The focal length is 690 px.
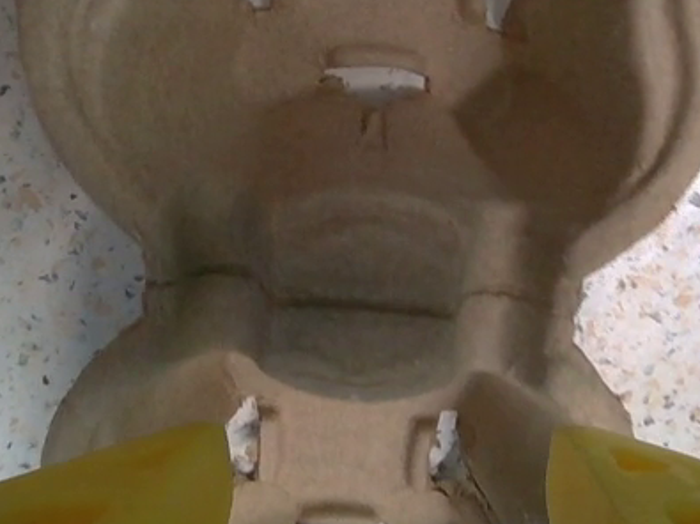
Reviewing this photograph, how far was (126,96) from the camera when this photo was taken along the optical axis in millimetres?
105

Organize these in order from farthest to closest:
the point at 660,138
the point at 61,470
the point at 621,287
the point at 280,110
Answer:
1. the point at 621,287
2. the point at 280,110
3. the point at 660,138
4. the point at 61,470

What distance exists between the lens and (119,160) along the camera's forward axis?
0.104 metres

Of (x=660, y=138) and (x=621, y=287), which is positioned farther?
(x=621, y=287)

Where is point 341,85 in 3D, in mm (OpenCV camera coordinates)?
(-2, -36, 137)

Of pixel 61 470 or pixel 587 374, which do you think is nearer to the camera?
pixel 61 470

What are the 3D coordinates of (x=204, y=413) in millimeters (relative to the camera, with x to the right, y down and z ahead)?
(-29, 30, 144)

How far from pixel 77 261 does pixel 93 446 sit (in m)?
0.049

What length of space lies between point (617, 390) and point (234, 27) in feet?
0.389

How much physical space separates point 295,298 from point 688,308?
0.320 feet

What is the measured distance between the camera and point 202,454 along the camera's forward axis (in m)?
0.084

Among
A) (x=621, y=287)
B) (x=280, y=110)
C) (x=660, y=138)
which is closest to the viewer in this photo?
(x=660, y=138)

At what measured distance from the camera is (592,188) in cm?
10.8

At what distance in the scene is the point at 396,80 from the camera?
139 mm

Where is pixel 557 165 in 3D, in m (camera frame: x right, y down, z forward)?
(0.035, -0.017, 0.115)

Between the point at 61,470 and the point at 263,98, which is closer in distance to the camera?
the point at 61,470

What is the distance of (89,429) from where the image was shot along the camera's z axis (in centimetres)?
12.0

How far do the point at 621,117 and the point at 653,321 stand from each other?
68 mm

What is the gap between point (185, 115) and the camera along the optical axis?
11.5 cm

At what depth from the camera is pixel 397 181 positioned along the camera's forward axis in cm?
11.1

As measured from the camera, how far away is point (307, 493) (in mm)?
174

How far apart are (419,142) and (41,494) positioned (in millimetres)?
81

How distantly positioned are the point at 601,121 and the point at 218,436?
0.076 metres
